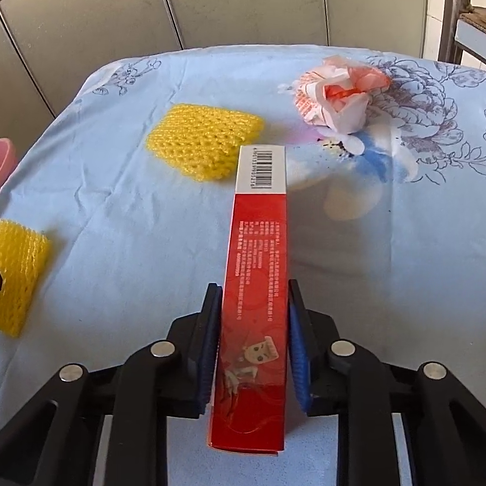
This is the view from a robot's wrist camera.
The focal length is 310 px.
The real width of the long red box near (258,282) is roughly 2 cm.
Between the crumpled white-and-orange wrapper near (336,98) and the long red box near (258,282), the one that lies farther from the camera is the crumpled white-and-orange wrapper.
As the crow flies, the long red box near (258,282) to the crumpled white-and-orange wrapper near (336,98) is 13 cm.
